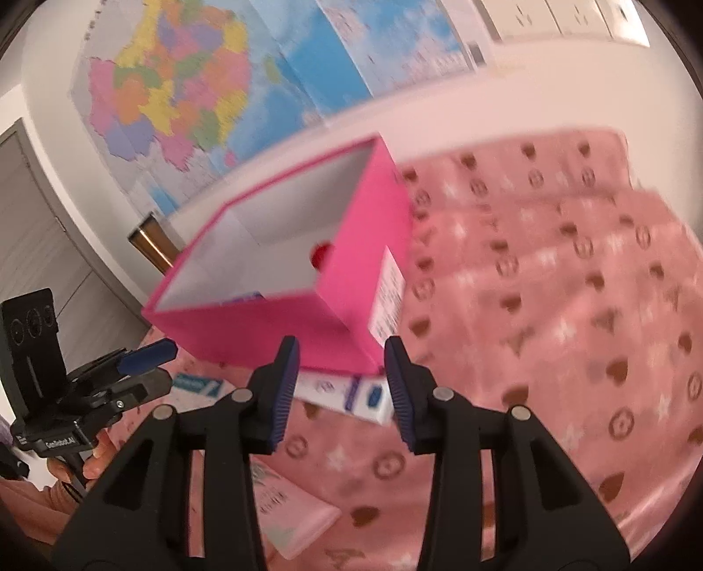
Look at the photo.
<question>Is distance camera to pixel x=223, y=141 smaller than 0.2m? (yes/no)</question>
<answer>No.</answer>
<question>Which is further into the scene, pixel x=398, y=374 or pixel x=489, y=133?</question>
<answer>Pixel x=489, y=133.</answer>
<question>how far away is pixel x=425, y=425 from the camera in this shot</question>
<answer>Approx. 0.068m.</answer>
